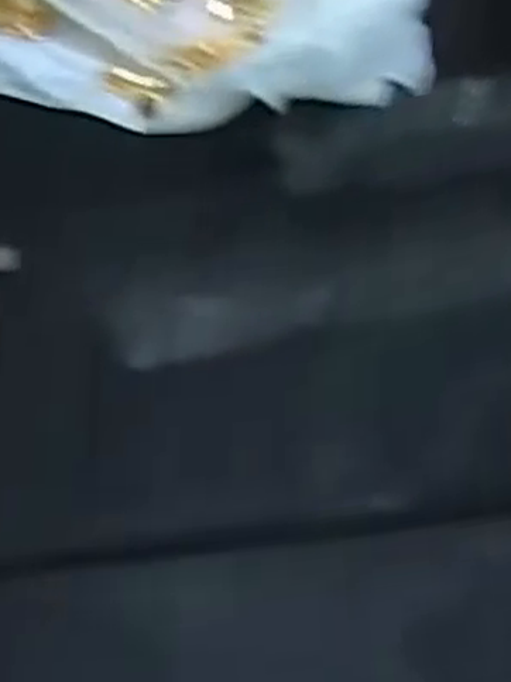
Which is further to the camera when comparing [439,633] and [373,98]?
[373,98]

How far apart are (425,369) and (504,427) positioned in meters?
0.054

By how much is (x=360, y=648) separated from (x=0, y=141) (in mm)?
313

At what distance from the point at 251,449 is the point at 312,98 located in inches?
7.21

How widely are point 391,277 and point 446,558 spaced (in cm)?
13.4

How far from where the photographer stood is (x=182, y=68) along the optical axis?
1.779 feet

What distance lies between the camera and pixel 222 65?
53.4 cm

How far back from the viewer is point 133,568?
447mm

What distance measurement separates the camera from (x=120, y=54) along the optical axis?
55.2cm

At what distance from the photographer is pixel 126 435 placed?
534 mm

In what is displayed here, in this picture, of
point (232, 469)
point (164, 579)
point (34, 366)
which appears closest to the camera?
point (164, 579)

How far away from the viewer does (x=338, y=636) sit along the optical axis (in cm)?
45.6

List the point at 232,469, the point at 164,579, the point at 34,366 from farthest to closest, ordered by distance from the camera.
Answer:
the point at 232,469
the point at 34,366
the point at 164,579

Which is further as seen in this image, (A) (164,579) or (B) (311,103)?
(B) (311,103)

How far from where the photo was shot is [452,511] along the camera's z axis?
1.514 feet

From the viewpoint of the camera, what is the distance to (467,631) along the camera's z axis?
1.522ft

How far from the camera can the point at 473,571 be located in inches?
18.14

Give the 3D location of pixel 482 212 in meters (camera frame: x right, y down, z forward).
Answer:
(0.112, -0.064, 0.525)

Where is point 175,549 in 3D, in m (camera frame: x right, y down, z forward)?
(-0.035, 0.090, 0.452)

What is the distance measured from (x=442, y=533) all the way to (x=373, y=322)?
0.106 m

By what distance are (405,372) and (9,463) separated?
20.7 cm

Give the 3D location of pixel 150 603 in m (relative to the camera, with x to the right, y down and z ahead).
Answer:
(-0.045, 0.112, 0.448)
